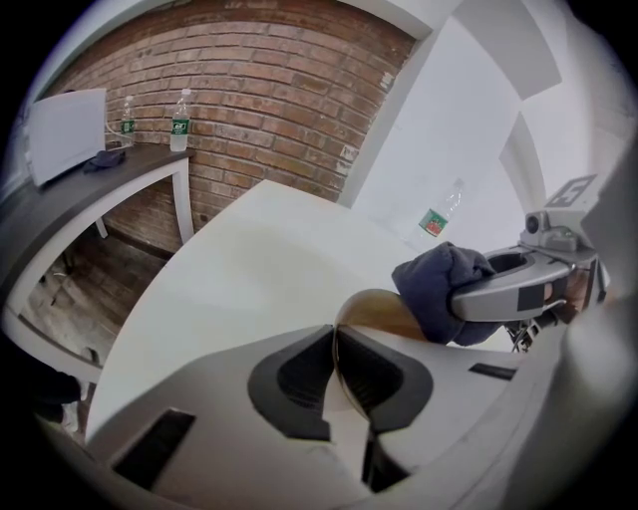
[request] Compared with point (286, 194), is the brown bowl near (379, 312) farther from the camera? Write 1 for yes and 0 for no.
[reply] 0
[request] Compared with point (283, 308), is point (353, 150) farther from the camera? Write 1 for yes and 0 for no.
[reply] 1
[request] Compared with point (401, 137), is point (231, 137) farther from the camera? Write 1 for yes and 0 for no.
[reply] 1
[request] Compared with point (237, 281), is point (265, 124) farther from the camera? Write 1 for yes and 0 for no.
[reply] 1
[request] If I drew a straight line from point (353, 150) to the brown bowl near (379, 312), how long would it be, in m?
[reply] Around 0.544 meters
